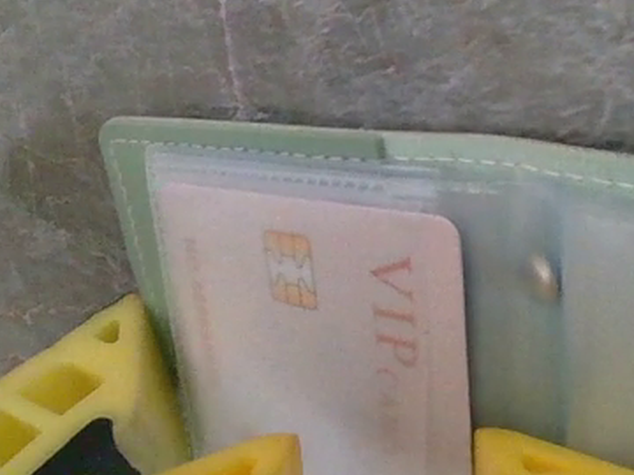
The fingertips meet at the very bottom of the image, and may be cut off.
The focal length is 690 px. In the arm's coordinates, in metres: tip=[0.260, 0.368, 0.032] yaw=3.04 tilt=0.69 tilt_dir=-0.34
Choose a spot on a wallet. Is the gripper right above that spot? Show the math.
Wallet: pixel (250, 138)
Where the gripper would land: (419, 430)
Error right in the image ≈ -0.033 m
Error up in the image ≈ 0.039 m
Image right, in the arm's axes = (cos(yaw), sin(yaw)) = (cos(3.04), sin(3.04)) = (-0.995, 0.101)
Image up, in the arm's axes = (-sin(yaw), cos(yaw)) = (-0.101, -0.995)
Move = error right × image right + error up × image up = -0.033 × (-0.995, 0.101) + 0.039 × (-0.101, -0.995) = (0.029, -0.042) m
Target = tip + move = (0.260, 0.368) + (0.029, -0.042) = (0.289, 0.326) m
Distance to move = √(0.029² + (-0.042)²) = 0.051 m
Lined up (within 0.02 m)? 0.051 ≥ 0.02, so no
